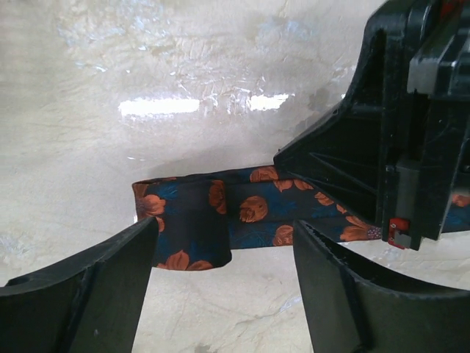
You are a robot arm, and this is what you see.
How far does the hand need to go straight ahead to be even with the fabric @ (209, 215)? 2.3 centimeters.
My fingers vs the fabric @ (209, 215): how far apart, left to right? 1.1 centimeters to the left.
